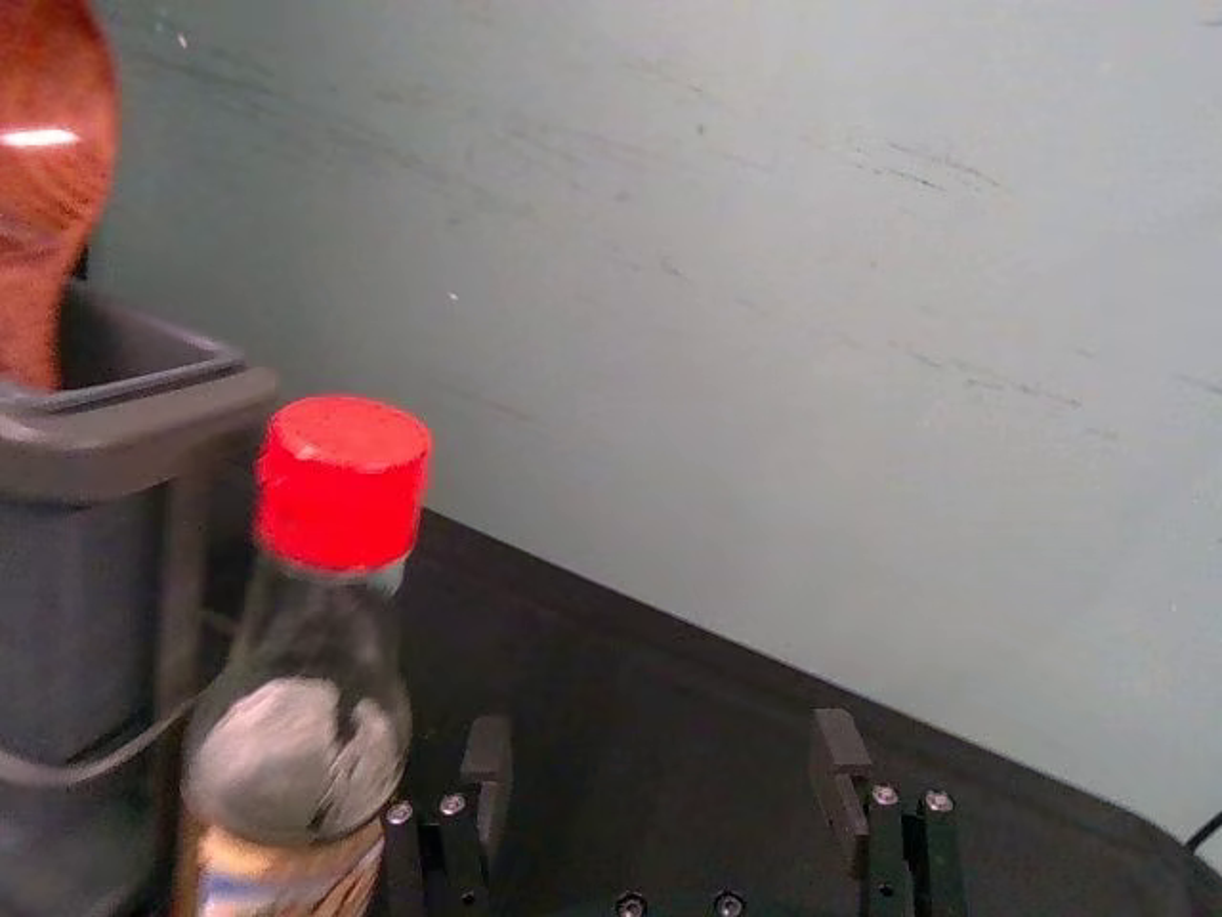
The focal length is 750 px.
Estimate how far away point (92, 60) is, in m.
0.174
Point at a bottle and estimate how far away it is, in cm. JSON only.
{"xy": [298, 734], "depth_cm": 15.2}
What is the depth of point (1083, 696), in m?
0.671
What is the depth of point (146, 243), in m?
0.779
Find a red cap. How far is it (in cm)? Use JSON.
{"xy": [346, 459], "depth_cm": 12.6}
